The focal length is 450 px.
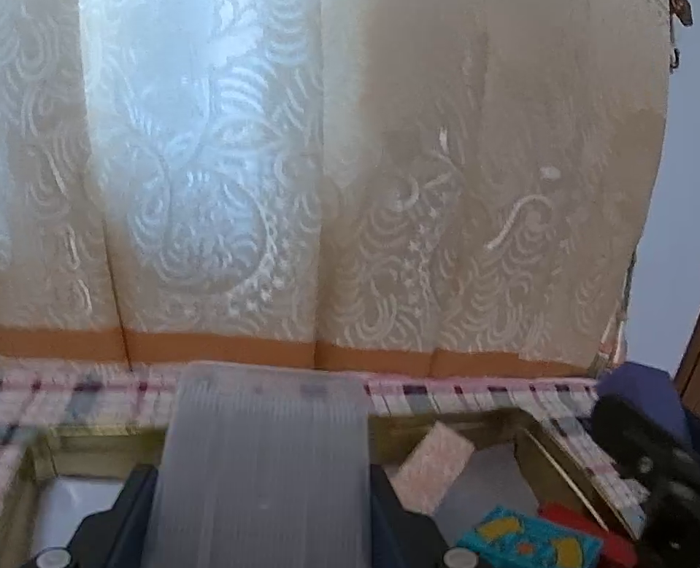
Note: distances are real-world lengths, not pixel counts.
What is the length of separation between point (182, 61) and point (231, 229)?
115 mm

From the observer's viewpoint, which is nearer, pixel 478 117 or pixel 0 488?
pixel 0 488

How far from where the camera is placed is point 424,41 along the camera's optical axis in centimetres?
26.7

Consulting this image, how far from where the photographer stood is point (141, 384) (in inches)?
11.50

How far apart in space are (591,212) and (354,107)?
217mm

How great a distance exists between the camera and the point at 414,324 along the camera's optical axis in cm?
35.6

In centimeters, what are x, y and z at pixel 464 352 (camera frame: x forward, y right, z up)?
(38.0, 10.1, -5.6)

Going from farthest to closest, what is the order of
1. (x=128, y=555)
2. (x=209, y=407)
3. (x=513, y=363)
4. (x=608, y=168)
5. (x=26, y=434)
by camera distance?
(x=513, y=363) → (x=608, y=168) → (x=26, y=434) → (x=209, y=407) → (x=128, y=555)

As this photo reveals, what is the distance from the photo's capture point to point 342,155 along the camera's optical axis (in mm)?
296

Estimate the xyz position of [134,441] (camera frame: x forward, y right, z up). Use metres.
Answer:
(0.187, -0.103, -0.075)

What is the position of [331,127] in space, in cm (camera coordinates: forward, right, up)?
(28.7, -0.8, 10.5)

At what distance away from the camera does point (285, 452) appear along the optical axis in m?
0.10

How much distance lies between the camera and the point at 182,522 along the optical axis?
0.276 feet

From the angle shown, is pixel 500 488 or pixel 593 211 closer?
pixel 500 488

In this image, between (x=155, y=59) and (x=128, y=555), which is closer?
(x=128, y=555)

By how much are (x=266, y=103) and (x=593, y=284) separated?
32.2cm

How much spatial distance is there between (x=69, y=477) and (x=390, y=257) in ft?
0.83

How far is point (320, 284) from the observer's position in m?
0.33

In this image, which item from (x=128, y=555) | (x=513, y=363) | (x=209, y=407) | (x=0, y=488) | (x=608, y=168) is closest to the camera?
(x=128, y=555)

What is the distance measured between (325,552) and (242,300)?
0.788 ft

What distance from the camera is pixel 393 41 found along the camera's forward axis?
0.879 ft

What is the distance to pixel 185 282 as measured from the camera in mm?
298

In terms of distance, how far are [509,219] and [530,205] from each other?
2.1 cm
